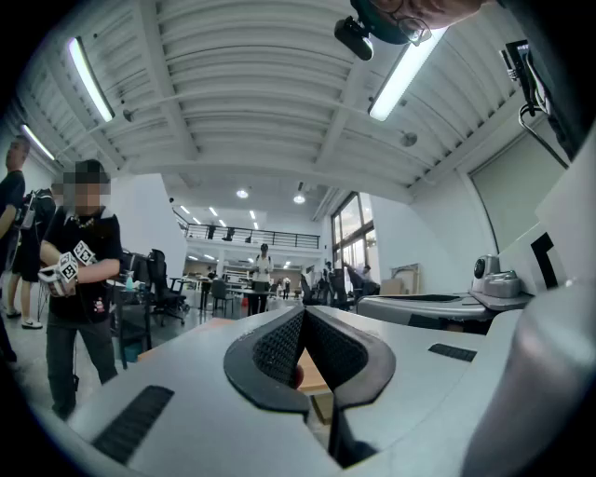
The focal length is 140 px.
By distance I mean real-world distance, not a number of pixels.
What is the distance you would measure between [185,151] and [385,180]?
126.31 inches

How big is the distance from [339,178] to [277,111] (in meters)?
1.218

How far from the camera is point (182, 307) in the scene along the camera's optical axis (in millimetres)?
2295

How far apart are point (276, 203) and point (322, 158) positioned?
212.69 inches

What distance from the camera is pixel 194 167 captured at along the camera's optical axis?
1.645 meters

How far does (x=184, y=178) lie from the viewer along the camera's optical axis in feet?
17.565

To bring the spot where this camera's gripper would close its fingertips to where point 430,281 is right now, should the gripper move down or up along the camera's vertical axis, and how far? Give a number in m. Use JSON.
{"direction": "down", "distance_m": 0.692}

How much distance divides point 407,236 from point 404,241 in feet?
0.428

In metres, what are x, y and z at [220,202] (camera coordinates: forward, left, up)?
(6.299, 4.039, 1.698)

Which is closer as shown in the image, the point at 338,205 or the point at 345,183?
the point at 345,183

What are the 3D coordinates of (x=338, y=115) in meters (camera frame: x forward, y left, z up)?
(1.166, -0.377, 1.250)

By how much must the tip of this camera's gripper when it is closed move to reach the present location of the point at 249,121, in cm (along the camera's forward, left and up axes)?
(123.2, 63.7, 142.8)

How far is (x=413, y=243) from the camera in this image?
229.8 centimetres

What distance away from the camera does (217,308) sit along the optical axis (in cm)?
310.3

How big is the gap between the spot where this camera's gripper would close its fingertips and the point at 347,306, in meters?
3.072

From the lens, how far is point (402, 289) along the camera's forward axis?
86.89 inches

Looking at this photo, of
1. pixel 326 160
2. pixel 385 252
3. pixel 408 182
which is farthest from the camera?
pixel 385 252

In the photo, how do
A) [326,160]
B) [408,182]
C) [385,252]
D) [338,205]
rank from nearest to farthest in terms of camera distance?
[326,160] < [408,182] < [385,252] < [338,205]

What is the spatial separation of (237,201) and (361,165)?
614.4 centimetres

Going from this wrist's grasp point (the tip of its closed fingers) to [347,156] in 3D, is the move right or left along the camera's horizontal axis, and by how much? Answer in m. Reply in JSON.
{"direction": "right", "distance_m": 0.660}

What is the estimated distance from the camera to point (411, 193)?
2.322 meters

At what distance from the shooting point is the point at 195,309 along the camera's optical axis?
2.623 m

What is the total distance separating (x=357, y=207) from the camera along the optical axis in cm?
505.4

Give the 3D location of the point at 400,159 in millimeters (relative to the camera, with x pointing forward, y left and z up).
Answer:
(1745, -1520, 1188)

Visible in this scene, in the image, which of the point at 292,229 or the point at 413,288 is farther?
the point at 292,229

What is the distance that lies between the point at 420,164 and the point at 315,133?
1777mm
